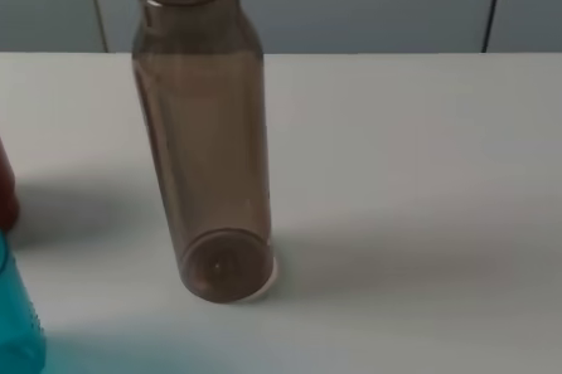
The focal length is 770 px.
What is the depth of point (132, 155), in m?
0.502
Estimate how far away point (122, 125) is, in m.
0.523
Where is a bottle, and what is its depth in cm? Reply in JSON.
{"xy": [197, 58], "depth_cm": 29.6}
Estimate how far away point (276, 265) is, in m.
0.435
